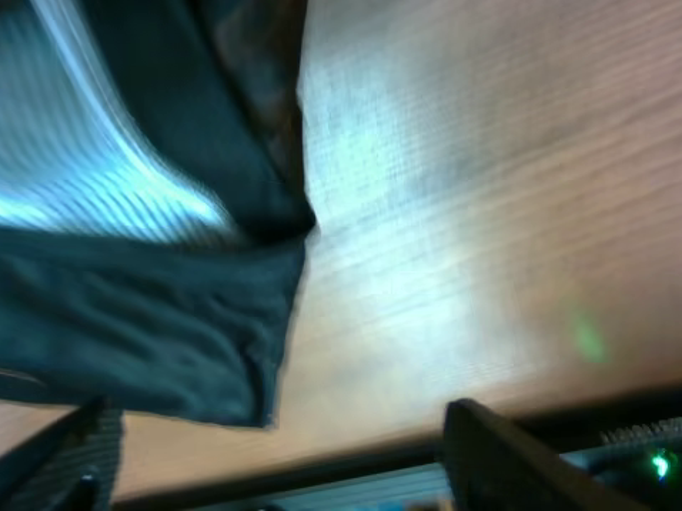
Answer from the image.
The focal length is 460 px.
Looking down the gripper's axis, how far ahead of the tips is the black fabric at (20, 316)? A rough figure will do. 85 millimeters
what's the side-to-side gap from the fingers to the black fabric at (20, 316)
A rough figure will do. 105 millimeters to the left
